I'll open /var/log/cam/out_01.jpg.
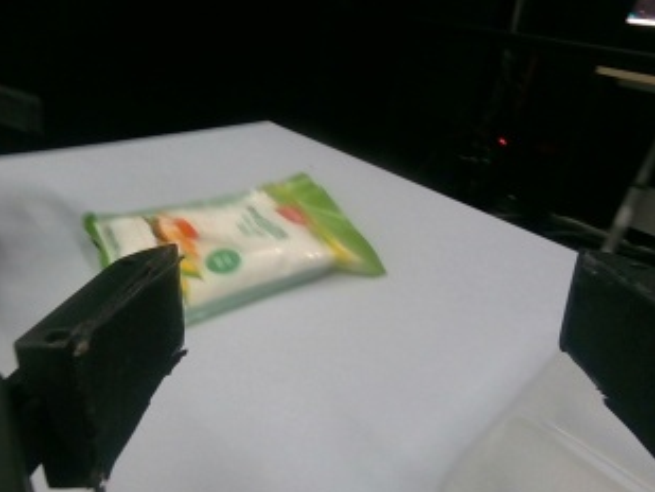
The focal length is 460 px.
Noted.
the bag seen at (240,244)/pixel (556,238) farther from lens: Pixel (556,238).
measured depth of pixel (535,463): 0.251 m.
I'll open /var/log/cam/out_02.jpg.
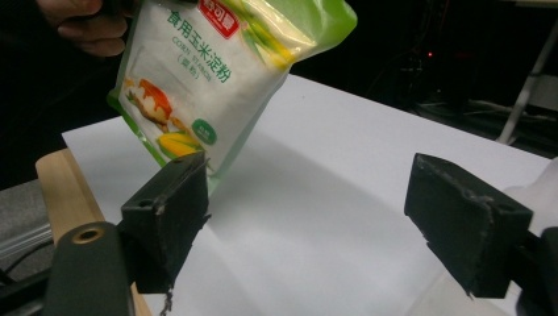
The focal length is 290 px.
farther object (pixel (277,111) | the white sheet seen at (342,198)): Pixel (277,111).
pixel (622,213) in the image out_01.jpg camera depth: 1.563 m.
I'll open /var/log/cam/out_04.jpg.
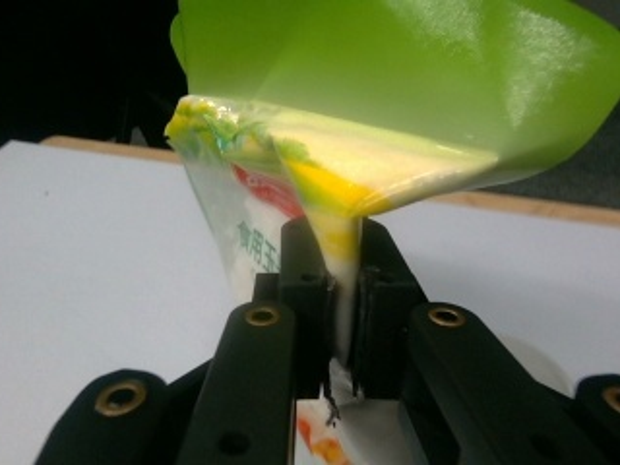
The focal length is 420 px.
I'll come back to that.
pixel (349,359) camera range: 0.088 m.
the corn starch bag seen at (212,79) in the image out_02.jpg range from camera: 0.220 m.
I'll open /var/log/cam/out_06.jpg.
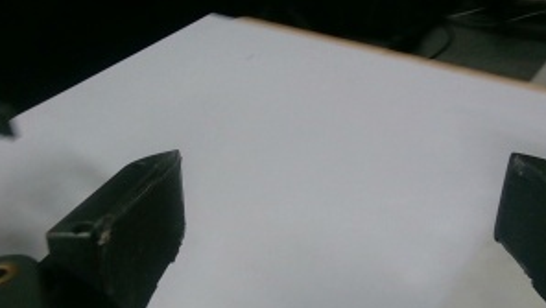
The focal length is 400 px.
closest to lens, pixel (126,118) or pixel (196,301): Pixel (196,301).
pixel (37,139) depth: 0.512 m.
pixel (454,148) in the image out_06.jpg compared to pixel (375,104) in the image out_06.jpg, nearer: Pixel (454,148) in the image out_06.jpg.
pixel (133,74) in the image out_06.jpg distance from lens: 0.599 m.
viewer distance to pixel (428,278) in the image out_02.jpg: 0.258 m.
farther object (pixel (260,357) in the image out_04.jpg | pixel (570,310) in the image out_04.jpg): Pixel (570,310) in the image out_04.jpg.
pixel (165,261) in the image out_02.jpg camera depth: 0.068 m.
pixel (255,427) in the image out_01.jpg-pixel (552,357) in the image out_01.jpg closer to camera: Pixel (255,427) in the image out_01.jpg.
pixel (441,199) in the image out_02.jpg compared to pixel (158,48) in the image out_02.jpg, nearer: Pixel (441,199) in the image out_02.jpg.
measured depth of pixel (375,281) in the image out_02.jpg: 0.259 m.
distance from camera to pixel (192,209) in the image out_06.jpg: 0.366 m.
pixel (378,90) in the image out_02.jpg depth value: 1.815 m.
